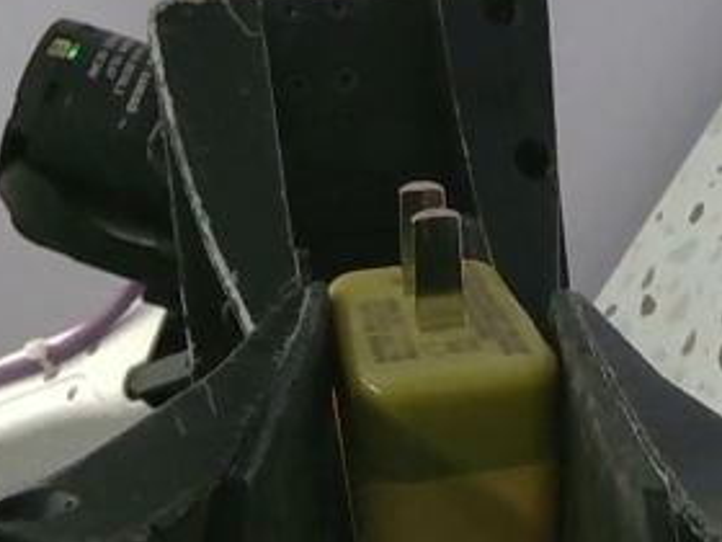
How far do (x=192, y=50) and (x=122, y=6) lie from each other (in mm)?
609

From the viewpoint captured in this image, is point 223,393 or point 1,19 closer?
point 223,393

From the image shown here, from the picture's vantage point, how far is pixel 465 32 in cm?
19.2

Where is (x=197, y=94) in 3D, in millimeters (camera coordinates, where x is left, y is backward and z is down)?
(30, -187, -32)

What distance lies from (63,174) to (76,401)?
0.127 meters

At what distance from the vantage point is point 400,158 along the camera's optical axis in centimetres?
20.3

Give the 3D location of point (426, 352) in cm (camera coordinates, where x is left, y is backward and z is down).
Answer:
(-0.8, -12.4, 1.0)

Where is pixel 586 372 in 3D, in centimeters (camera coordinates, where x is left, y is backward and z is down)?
(-2.4, -10.8, 1.1)

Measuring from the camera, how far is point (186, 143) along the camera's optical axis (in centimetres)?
18.4

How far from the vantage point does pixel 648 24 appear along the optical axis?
82.9 centimetres

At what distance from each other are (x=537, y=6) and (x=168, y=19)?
0.071 meters

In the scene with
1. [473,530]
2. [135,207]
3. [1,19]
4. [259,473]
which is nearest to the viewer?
[259,473]

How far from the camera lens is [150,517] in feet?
0.235

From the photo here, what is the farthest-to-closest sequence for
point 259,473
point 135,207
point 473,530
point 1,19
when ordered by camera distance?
point 1,19 → point 135,207 → point 473,530 → point 259,473

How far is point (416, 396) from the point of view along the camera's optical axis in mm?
121

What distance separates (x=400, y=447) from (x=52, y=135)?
183mm

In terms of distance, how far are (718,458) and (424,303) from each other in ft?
0.182

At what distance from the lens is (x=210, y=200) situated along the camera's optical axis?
0.590 ft

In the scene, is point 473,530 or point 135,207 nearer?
point 473,530

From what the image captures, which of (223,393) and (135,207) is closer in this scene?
(223,393)

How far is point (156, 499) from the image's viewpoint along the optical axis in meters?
0.077

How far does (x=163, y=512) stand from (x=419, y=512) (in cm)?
6.1

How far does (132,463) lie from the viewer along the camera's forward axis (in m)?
0.087
